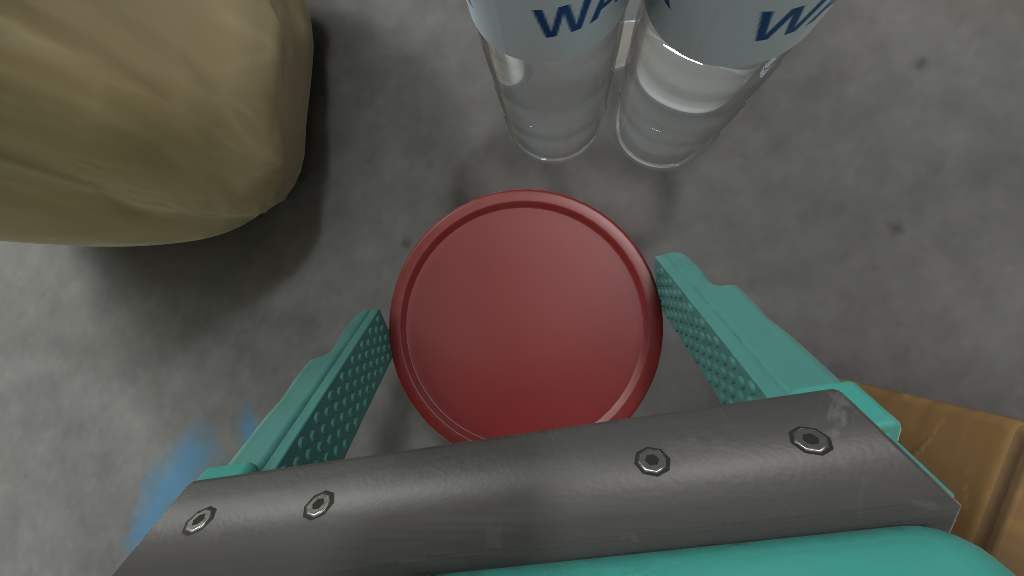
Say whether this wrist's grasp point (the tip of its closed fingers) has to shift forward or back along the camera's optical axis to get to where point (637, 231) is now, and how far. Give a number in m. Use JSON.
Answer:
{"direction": "forward", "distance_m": 0.076}

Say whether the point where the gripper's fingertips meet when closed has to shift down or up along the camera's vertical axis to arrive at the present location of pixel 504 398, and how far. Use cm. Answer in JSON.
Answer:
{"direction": "down", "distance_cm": 3.5}

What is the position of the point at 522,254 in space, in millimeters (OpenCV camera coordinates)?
(4, -13, 153)

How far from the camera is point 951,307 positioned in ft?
0.673

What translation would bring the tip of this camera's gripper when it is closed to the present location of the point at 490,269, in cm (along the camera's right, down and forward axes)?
(-1.0, -1.4, 0.1)

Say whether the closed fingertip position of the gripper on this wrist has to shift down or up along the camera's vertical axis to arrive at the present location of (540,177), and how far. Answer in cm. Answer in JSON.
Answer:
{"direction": "up", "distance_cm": 7.3}

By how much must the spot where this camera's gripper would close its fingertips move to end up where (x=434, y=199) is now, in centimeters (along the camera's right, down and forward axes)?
(-5.0, -6.2, 9.4)

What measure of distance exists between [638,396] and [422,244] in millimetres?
99

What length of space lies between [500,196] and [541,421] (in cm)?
8.7

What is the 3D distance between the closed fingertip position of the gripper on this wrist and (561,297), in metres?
0.017

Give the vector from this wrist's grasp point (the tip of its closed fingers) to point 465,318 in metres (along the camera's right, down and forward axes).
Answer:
(-0.020, 0.005, 0.001)

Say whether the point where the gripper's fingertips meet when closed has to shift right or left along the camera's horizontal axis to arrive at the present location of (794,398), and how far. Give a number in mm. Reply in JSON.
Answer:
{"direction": "right", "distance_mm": 40}

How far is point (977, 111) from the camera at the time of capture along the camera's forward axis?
0.688ft

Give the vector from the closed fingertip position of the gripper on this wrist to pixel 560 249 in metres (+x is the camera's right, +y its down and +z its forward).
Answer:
(0.017, -0.021, -0.002)

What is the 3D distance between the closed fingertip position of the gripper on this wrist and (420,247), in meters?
0.045

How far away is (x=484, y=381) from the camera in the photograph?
0.495ft

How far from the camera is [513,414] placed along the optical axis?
14.8 cm

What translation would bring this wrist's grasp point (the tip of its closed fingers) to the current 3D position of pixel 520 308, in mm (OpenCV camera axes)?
(1, 1, -1)

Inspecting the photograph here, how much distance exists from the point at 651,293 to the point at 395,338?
0.098 meters

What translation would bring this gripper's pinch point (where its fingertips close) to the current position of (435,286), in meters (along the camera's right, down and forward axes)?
(-0.032, -0.007, 0.004)
